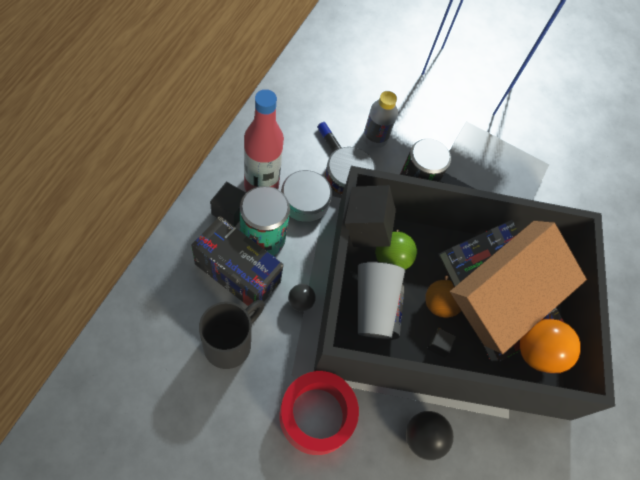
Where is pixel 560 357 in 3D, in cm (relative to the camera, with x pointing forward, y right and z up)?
(80.6, 32.6, -15.9)

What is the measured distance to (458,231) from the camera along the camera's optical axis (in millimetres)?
1023

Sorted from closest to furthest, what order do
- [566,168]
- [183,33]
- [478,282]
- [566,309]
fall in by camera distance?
[478,282] → [566,309] → [566,168] → [183,33]

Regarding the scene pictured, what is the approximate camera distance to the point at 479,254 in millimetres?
896

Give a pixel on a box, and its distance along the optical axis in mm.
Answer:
(237, 262), 873 mm

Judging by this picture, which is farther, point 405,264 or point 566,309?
point 566,309

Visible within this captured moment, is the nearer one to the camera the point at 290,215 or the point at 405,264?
the point at 405,264

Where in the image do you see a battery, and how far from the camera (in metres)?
[328,136], 1.061 metres

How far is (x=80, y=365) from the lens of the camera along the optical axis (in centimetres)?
85.9

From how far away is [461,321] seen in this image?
3.122 feet

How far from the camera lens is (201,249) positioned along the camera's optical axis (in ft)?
2.874

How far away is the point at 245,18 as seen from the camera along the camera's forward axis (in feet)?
6.699

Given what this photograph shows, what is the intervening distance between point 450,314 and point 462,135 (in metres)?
0.353

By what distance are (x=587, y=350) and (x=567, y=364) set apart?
0.264 ft

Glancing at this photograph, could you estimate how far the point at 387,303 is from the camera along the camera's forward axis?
835 mm

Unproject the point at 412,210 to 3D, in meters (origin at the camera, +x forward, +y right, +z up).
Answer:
(0.985, 0.153, 0.049)

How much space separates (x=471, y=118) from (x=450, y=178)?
164 millimetres

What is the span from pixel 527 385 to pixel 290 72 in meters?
0.701

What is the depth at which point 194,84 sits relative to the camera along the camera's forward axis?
189.7 cm
